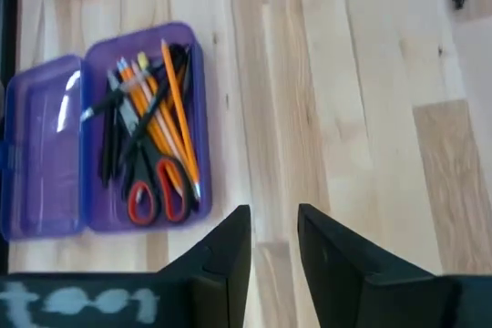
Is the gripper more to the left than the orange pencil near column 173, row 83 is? No
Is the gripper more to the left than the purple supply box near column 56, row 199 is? No
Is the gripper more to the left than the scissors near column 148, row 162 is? No
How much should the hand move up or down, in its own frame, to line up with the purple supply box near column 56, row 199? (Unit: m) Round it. Down 0.11 m
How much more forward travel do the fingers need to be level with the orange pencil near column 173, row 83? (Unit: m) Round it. 0.23 m
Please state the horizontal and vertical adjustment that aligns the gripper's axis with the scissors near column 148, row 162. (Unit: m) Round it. Left 0.12 m, down 0.05 m
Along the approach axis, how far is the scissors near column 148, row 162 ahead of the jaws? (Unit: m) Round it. 0.20 m
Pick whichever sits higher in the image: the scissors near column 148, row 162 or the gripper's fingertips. The scissors near column 148, row 162
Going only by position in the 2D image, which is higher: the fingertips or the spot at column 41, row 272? The fingertips
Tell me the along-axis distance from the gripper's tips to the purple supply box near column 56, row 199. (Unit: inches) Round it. 9 in
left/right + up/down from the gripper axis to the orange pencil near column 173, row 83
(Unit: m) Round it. Left 0.09 m, up 0.03 m
